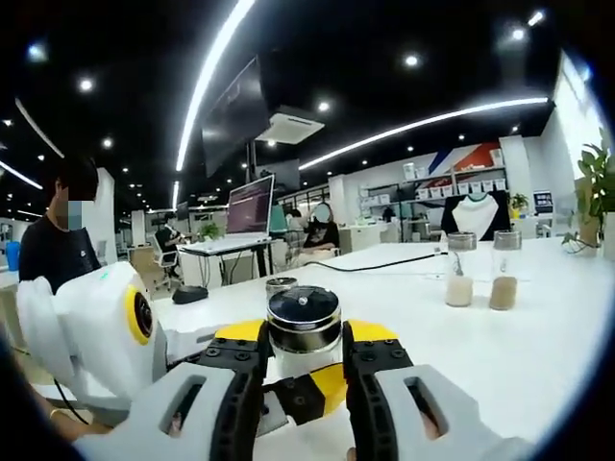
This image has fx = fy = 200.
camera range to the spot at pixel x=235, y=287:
55.2 cm
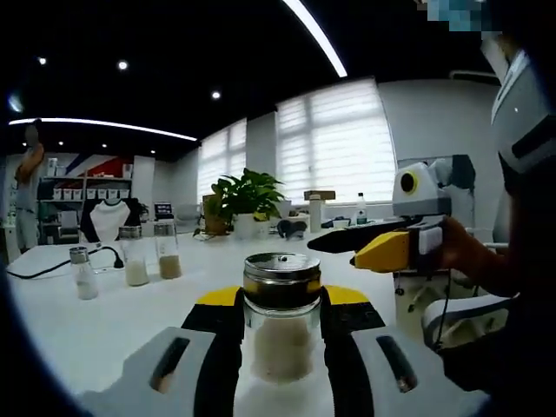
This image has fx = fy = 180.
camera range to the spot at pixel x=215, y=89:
253.5 cm
